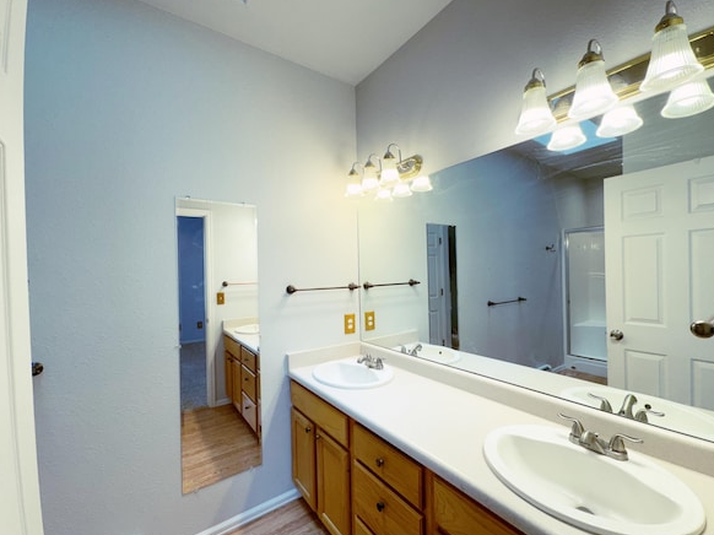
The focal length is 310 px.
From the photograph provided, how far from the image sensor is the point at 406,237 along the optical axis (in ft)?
6.16

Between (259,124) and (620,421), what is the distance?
6.74 ft

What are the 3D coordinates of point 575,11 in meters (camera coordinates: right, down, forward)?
(0.77, -0.89, 1.08)

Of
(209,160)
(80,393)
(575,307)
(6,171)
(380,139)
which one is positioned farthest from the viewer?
(380,139)

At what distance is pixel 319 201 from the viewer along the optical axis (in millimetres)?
1973

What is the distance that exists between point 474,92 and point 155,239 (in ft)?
5.32

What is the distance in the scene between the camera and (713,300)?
31.7 inches

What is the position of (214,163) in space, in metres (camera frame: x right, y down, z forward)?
(-0.73, -0.53, 1.65)

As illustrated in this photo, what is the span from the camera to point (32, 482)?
558mm

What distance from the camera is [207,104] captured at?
5.40ft

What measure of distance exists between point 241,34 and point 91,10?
2.01ft

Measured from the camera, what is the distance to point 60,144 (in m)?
1.32

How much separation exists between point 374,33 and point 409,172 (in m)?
0.74

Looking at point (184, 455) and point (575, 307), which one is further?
point (184, 455)

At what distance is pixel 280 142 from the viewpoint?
1.85m

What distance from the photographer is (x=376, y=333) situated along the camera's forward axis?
2014 mm

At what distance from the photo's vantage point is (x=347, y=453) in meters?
1.31

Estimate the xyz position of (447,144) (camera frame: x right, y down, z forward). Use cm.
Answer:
(46, -62, 157)

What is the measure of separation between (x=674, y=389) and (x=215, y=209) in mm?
1972

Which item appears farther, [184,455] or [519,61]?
[184,455]

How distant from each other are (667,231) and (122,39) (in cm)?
223

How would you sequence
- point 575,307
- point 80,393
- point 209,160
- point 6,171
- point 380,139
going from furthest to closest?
point 380,139
point 209,160
point 80,393
point 575,307
point 6,171
